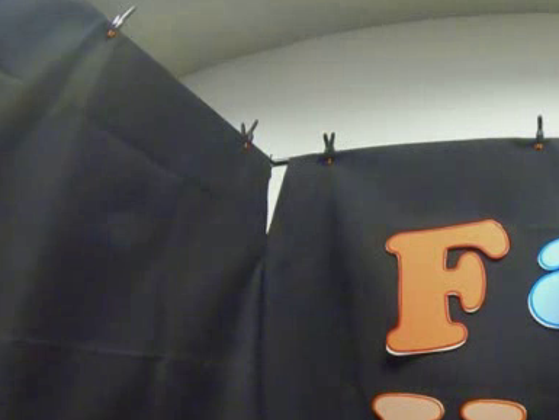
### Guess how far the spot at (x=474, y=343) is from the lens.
Somewhere near 900 mm.

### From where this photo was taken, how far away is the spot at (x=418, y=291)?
Maybe 1040 mm.

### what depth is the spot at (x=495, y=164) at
I'd say 1096 mm.

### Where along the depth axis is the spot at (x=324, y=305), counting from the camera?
It's about 1164 mm away.

